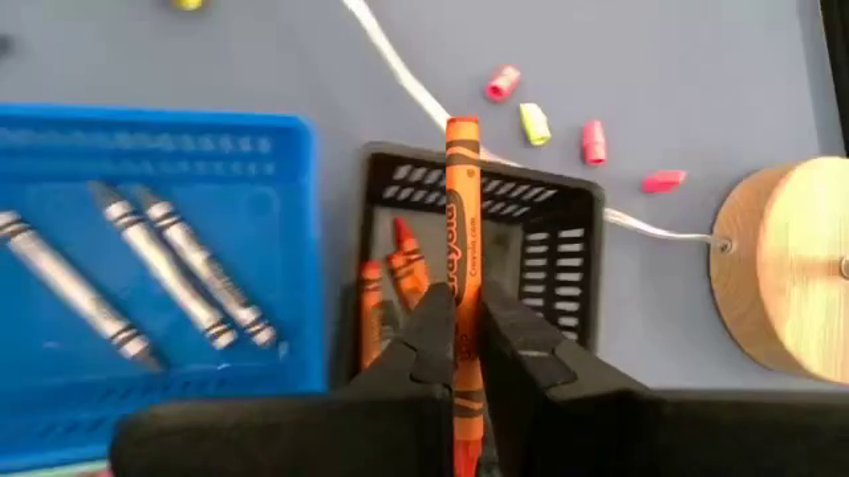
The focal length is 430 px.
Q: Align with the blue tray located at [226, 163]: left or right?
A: Easy: left.
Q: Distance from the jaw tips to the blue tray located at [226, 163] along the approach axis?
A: The blue tray located at [226, 163] is 87mm ahead.
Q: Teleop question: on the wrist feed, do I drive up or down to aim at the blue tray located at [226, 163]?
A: Nudge it up.
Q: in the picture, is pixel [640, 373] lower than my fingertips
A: Yes.
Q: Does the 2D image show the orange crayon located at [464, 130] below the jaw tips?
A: No.
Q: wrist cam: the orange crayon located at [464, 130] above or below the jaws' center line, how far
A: Just 43mm up.
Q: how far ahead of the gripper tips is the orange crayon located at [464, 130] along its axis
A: Roughly 11mm.
